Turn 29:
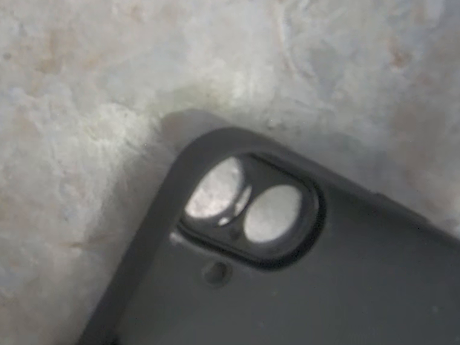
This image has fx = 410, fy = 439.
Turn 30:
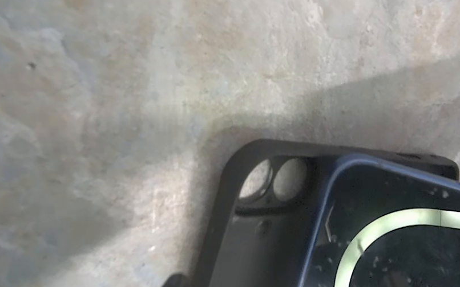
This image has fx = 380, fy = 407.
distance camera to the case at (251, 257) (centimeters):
14
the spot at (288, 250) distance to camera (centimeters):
15
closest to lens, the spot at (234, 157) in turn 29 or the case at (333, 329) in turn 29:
spot at (234, 157) in turn 29
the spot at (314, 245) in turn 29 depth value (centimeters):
12
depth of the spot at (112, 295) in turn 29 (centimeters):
9
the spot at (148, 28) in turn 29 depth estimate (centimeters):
8
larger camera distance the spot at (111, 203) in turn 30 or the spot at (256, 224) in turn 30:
spot at (256, 224) in turn 30
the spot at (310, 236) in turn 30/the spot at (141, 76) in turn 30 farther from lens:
spot at (310, 236) in turn 30
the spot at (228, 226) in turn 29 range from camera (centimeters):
10
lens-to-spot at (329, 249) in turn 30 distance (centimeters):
14
